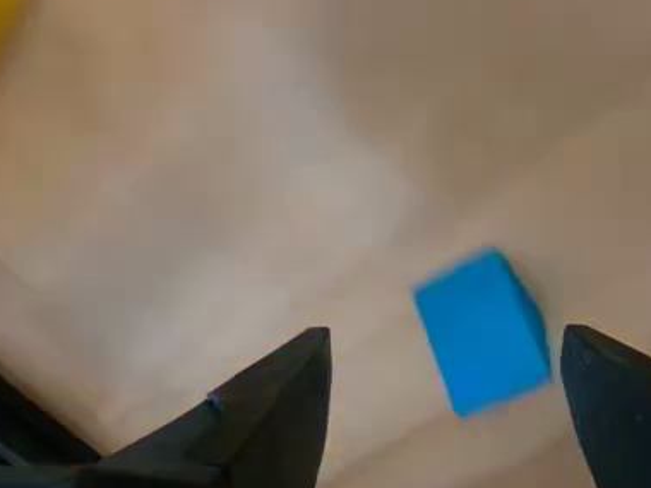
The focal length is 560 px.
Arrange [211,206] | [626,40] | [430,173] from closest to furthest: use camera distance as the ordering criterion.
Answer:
[626,40] → [430,173] → [211,206]

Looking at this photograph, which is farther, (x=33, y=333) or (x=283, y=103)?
(x=33, y=333)

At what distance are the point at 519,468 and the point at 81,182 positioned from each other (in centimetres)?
17.6

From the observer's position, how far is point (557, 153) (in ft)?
0.461

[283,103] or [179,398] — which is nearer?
[283,103]

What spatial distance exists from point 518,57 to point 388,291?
0.256ft

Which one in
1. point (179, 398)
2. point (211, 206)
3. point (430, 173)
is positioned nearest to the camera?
point (430, 173)

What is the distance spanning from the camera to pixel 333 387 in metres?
0.195

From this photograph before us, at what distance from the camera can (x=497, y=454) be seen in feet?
0.620

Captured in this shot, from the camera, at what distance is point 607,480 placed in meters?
0.081

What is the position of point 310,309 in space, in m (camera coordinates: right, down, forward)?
(-0.004, 0.021, 0.184)

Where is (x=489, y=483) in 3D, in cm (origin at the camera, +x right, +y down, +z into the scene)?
(6.0, 8.9, 19.6)

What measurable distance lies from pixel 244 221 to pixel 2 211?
0.085 metres

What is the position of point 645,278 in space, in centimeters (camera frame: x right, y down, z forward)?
(9.1, 1.0, 14.7)

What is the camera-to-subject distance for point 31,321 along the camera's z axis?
21.9 cm

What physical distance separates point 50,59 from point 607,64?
152 millimetres

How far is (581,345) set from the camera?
0.091 m

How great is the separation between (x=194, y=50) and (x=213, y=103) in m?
0.014

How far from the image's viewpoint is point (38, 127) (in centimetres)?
18.1

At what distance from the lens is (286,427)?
7.8 cm

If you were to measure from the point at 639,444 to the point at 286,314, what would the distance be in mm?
128

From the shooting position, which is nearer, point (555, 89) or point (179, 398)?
point (555, 89)

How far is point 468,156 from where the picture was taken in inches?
5.81
